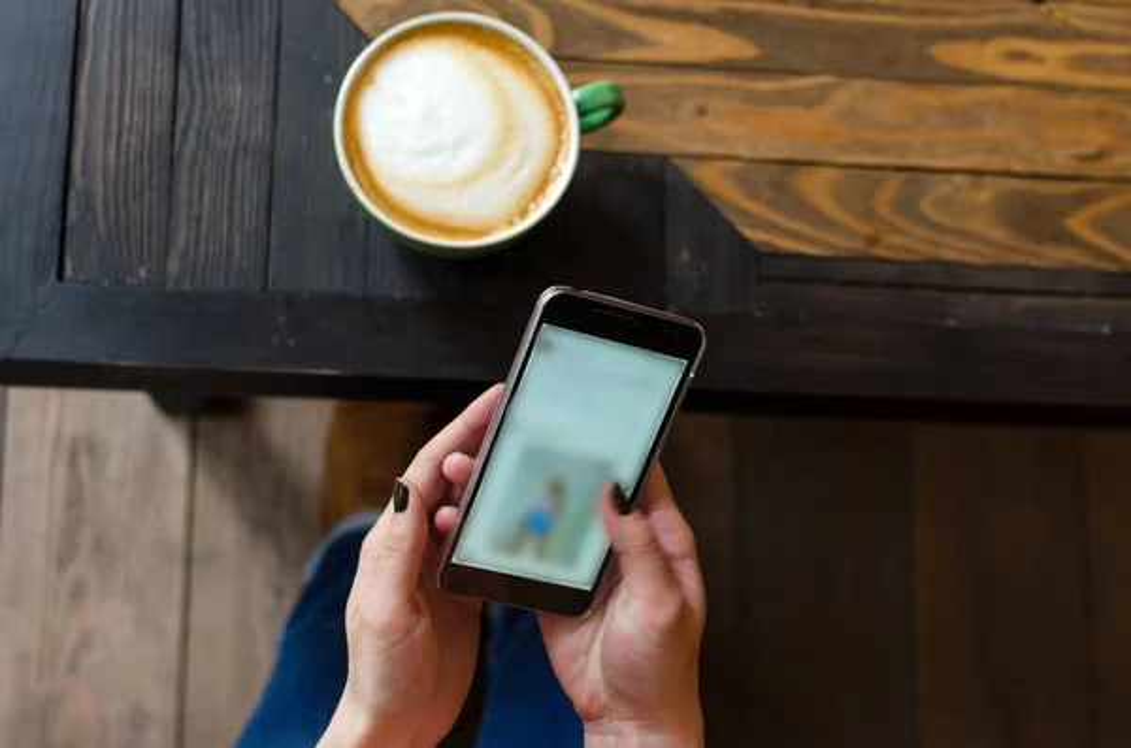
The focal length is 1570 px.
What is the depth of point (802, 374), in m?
0.72
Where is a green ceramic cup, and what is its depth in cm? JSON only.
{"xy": [575, 100], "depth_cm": 67.6}
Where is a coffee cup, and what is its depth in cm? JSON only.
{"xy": [462, 130], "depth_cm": 66.1}
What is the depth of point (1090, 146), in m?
0.78
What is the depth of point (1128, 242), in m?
0.78
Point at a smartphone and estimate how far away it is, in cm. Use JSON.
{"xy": [568, 449], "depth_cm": 68.9}
